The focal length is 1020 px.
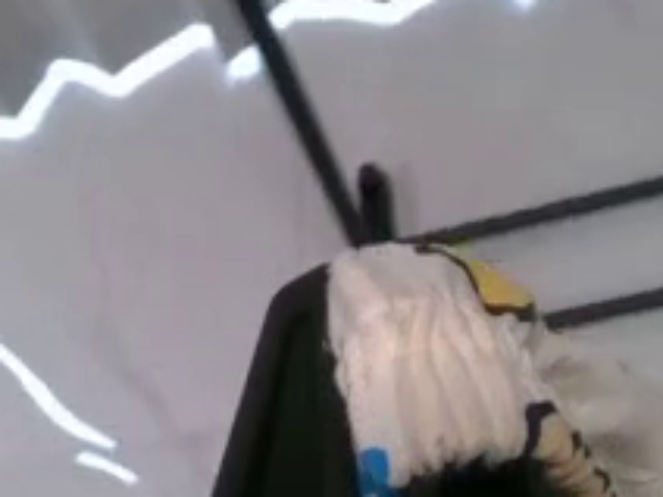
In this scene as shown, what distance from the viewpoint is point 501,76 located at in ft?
4.374

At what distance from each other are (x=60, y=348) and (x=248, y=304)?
0.252 metres

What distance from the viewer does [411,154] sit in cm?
130.2

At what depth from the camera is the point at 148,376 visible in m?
1.206

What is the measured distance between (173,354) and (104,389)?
9.4 centimetres

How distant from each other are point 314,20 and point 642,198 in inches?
21.64

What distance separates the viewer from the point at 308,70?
1.422 m

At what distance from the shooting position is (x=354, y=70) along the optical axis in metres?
1.404

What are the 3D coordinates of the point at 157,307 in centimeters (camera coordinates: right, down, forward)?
(-21.7, 7.6, 126.2)

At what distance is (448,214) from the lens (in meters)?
1.236

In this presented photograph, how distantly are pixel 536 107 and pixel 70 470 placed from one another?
713mm

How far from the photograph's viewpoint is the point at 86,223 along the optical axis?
137.2cm

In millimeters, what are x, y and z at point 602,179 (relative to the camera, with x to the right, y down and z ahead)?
(310, -76, 1206)

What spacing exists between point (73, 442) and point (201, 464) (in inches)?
6.88

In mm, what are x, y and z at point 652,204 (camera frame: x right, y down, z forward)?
(354, -46, 1163)

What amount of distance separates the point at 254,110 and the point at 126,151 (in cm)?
18.8

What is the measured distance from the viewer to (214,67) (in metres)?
1.470

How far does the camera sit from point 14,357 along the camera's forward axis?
1.272m
